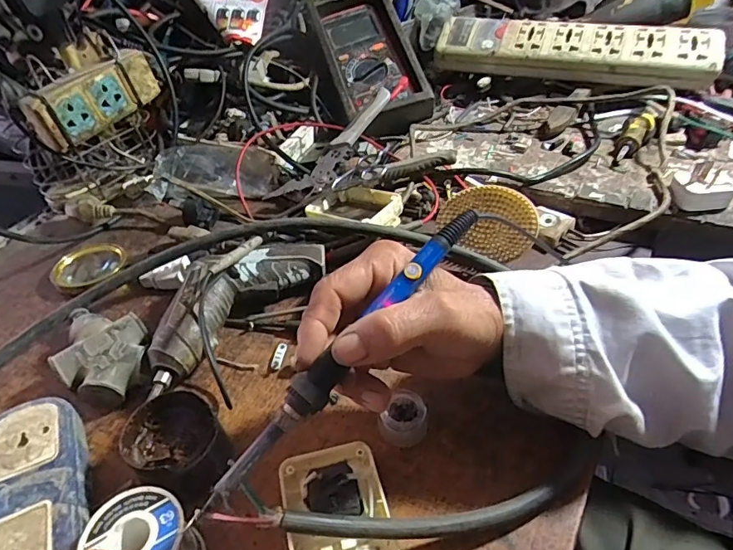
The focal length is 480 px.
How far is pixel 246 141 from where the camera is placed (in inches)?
23.00

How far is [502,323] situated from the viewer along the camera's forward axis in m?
0.28

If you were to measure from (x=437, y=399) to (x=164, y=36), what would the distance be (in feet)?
2.07

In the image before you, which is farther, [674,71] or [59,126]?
[674,71]

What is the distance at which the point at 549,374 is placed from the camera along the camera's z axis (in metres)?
0.28

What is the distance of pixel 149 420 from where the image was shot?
0.32 m

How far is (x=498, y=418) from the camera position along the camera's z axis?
0.35 m

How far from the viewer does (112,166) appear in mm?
568

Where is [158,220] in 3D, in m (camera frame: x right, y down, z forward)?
(-0.229, -0.060, 0.530)

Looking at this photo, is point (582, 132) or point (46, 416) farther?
point (582, 132)

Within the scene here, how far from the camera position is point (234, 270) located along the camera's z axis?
16.18 inches

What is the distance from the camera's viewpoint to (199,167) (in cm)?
57.1

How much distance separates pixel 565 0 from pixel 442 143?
41.3 centimetres

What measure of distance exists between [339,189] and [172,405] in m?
0.28

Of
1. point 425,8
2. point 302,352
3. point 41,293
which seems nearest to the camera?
point 302,352

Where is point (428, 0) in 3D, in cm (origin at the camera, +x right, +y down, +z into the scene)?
(9.7, -42.9, 76.2)

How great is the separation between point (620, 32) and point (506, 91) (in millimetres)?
148

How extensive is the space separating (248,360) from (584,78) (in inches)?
21.38

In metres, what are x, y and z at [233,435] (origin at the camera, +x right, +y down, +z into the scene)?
(-0.094, 0.114, 0.341)

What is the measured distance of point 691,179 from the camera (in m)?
0.46

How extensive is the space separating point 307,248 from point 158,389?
17.0 centimetres

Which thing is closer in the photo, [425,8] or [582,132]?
[582,132]

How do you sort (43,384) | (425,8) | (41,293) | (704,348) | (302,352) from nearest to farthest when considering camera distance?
(302,352) → (704,348) → (43,384) → (41,293) → (425,8)
